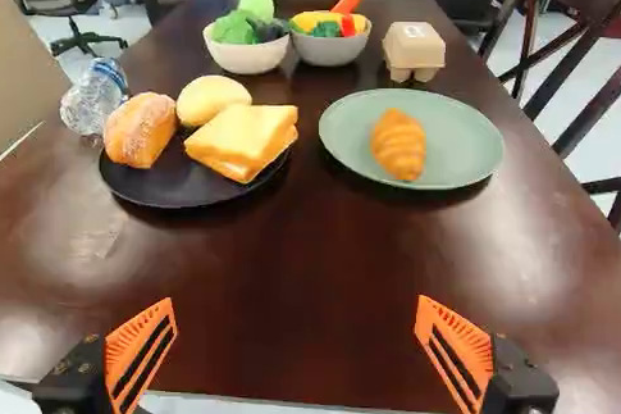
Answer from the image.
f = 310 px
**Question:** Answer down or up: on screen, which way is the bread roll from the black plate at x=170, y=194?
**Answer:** Up.

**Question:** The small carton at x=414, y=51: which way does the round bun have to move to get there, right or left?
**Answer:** Right.

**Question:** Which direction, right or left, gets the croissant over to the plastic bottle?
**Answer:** Left.

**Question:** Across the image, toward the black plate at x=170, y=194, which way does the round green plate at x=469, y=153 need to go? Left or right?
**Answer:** Left.

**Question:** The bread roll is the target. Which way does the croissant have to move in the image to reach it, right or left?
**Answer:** Left.

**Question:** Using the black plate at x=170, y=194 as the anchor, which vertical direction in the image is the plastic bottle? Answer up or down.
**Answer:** Up.

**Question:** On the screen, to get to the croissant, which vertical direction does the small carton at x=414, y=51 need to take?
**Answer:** Down.

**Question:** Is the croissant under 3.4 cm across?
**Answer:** No.

